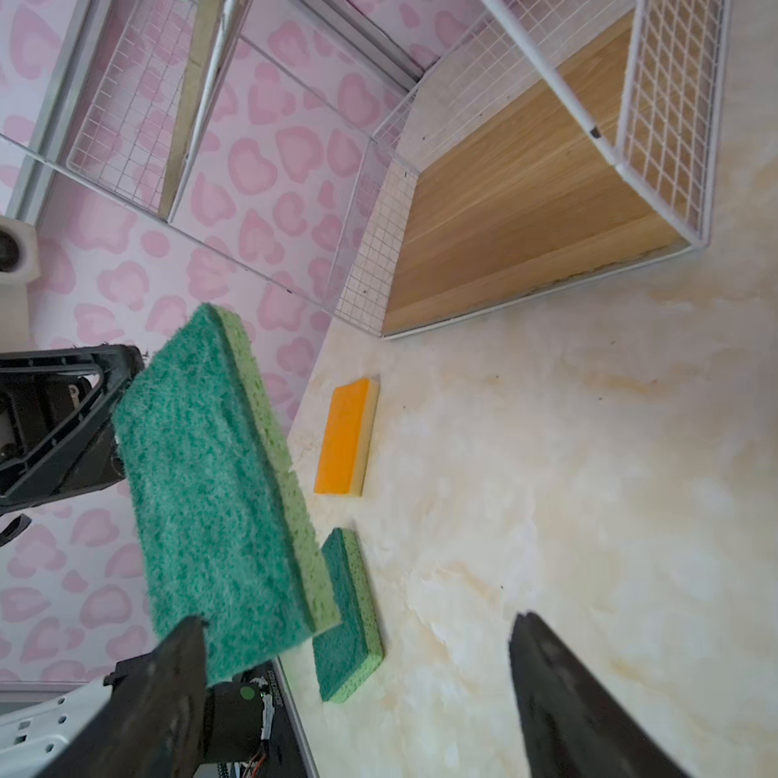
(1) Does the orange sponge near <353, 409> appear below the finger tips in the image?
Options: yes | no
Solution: no
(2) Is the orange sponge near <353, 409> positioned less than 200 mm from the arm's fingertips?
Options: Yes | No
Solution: No
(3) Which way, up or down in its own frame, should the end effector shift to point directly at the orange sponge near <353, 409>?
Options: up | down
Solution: down
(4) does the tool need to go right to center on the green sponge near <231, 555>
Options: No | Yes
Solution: No
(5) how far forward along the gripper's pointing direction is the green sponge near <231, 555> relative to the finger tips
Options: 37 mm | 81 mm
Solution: 37 mm
